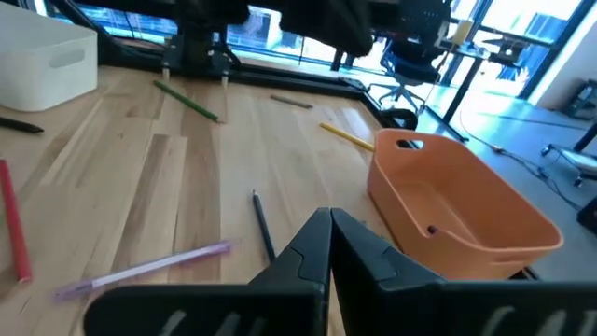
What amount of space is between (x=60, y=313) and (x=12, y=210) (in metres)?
0.12

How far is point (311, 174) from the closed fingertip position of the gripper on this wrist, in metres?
0.31

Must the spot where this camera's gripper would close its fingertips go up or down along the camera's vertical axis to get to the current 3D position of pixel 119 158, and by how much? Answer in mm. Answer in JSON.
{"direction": "up", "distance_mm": 30}

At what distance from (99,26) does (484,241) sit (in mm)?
677

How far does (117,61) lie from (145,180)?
13.16 inches

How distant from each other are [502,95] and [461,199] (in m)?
5.29

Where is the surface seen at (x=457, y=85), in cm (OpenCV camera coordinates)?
(194.8, -105.0, 382.5)

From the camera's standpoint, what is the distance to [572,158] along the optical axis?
2.92 meters

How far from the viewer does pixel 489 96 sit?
4544mm

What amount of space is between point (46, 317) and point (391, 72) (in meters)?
3.18

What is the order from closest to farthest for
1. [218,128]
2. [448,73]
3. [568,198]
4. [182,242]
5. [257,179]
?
[182,242] → [257,179] → [218,128] → [568,198] → [448,73]

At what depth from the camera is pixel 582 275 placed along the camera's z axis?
1750mm

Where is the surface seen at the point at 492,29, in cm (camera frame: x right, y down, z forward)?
(226.8, -167.5, 361.9)

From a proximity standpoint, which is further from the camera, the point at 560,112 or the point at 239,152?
the point at 560,112

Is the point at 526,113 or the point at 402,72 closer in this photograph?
the point at 402,72

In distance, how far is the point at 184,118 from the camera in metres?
0.46

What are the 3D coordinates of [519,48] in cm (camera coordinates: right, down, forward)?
(183.4, -102.4, 255.6)

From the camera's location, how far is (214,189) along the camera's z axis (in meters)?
0.35

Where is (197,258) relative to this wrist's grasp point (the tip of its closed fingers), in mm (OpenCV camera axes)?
(-107, 63, 163)

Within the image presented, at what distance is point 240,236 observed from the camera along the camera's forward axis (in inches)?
11.99

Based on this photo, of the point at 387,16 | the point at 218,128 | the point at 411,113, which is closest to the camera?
the point at 387,16

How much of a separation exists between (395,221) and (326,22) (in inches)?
8.70

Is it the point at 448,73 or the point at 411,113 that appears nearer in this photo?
the point at 411,113

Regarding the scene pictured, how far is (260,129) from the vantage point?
487 millimetres

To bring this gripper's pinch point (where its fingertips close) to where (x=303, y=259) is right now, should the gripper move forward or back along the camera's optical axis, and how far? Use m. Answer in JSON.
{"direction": "back", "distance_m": 0.042}

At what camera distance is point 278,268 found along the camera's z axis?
6.3 cm

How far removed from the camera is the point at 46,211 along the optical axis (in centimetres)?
27.3
